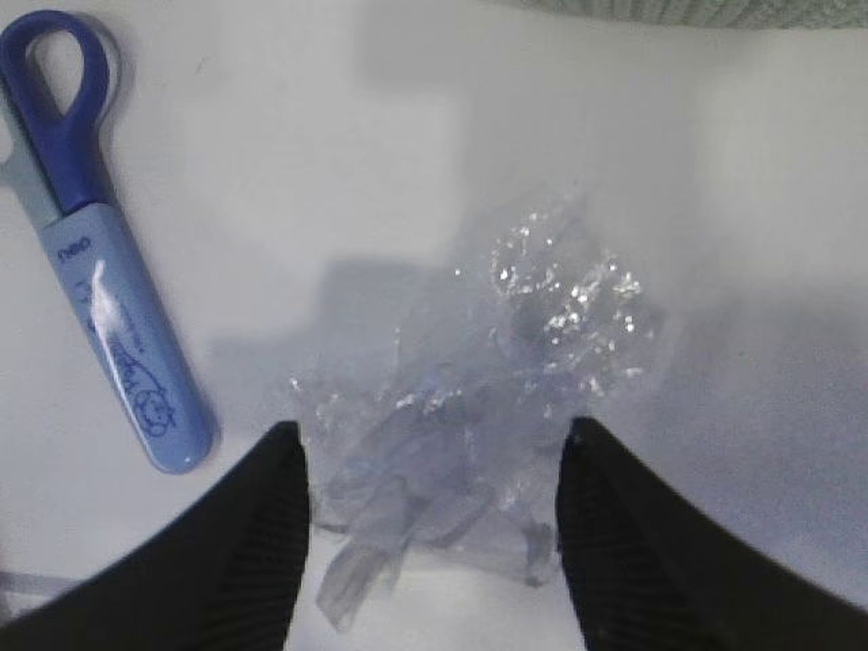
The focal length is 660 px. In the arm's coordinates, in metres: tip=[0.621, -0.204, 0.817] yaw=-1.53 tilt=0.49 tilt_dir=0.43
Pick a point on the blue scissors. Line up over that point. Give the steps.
Blue scissors: pixel (102, 259)
Spot straight below the gripper: (445, 422)
Gap right in the image ≈ -0.085 m
Gap up in the image ≈ 0.036 m
Image right, in the arm's axes = (cos(yaw), sin(yaw)) = (cos(-1.53), sin(-1.53)) = (0.041, -0.999)
Image up, in the arm's axes = (-sin(yaw), cos(yaw)) = (0.999, 0.041)
Move = gap right × image right + gap up × image up = -0.085 × (0.041, -0.999) + 0.036 × (0.999, 0.041) = (0.032, 0.086) m
Goal = tip + move = (0.621, -0.204) + (0.032, 0.086) = (0.653, -0.118) m
Length of the move = √(0.032² + 0.086²) = 0.092 m
Lined up before the move (within 0.02 m)? 0.092 ≥ 0.02, so no
